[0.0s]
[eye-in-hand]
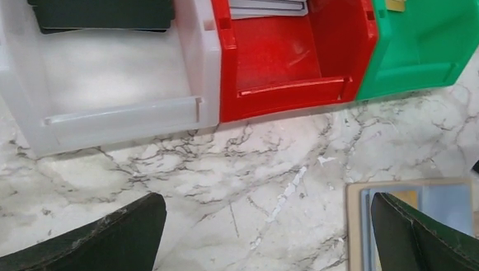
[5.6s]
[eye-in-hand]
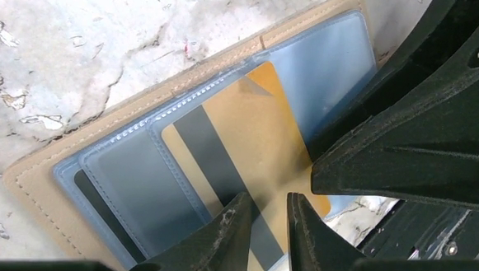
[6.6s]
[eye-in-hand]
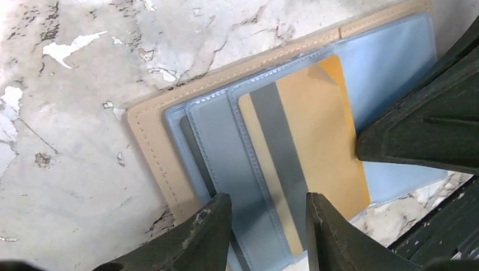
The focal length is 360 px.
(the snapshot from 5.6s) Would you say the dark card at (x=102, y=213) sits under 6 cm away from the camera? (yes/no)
No.
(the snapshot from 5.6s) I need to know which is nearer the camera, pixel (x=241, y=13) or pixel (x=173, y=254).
Pixel (x=173, y=254).
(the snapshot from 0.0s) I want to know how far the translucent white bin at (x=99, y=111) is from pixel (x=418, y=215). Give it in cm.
Approximately 20.1 cm.
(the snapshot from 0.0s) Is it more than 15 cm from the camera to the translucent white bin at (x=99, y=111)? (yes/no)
Yes.
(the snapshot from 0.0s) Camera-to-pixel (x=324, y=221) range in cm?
Approximately 31.8 cm.
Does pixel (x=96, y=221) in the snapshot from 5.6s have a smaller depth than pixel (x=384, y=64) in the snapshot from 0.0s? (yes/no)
Yes.
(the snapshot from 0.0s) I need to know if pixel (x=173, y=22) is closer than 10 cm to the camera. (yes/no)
No.
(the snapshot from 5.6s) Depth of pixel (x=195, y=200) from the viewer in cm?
Approximately 14.2 cm.
